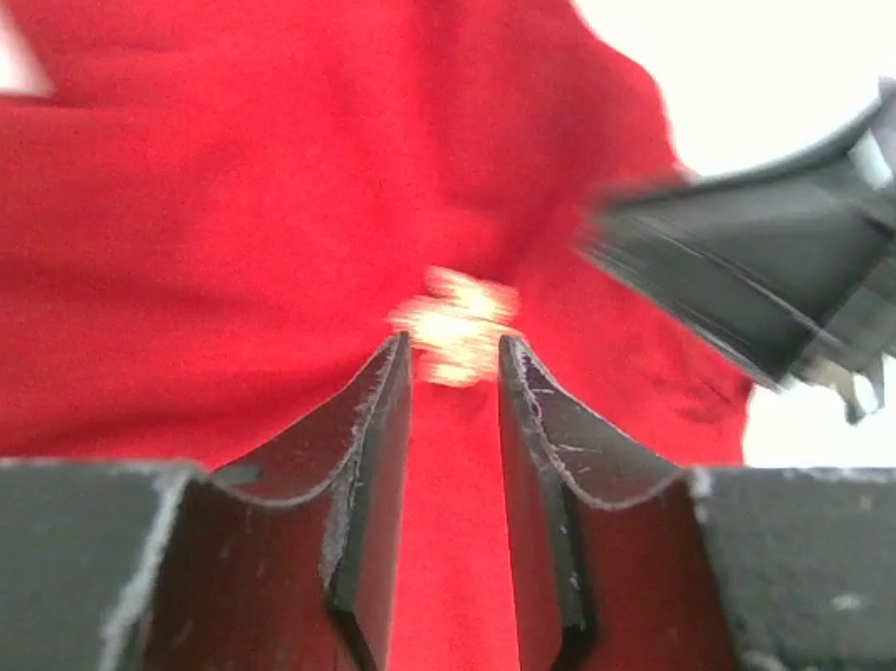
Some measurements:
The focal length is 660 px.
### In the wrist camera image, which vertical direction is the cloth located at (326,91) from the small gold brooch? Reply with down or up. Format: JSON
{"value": "up"}

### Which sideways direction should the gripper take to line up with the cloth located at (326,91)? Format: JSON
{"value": "left"}

